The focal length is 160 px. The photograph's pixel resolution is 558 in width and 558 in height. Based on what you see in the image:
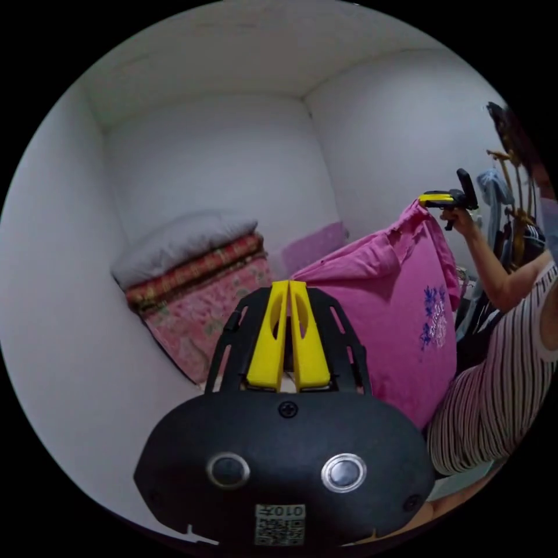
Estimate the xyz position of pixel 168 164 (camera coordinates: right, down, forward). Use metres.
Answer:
(-0.884, -0.941, 0.882)

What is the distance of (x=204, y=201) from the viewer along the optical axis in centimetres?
113.3

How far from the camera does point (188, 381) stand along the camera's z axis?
3.000 ft

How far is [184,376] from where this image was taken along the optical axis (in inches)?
35.95

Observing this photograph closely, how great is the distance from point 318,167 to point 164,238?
1.806 meters

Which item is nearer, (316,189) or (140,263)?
(140,263)

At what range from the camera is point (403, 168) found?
3.444ft

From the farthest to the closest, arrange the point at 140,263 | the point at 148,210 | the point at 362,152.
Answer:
the point at 362,152
the point at 148,210
the point at 140,263

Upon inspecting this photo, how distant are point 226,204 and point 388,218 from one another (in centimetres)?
165.4

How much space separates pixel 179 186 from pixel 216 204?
1.120ft

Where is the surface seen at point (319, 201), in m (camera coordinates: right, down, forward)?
(0.457, -0.984, 1.768)

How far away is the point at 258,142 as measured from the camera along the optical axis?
1.202m

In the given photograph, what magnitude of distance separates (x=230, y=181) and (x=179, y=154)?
50.7cm

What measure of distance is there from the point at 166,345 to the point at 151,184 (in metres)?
1.178

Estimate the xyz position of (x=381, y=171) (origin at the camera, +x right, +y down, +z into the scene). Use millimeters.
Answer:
(1035, -1167, 1254)

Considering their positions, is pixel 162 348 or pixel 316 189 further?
pixel 316 189

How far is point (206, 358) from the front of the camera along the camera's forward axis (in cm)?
93.9

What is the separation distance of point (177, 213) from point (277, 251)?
98.9cm

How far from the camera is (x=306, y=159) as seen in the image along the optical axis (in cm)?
152.0

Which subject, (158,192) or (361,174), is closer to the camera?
(158,192)

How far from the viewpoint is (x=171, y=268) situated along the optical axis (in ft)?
2.689

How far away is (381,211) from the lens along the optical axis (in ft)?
4.952

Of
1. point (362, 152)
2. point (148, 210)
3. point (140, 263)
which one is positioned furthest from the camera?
point (362, 152)
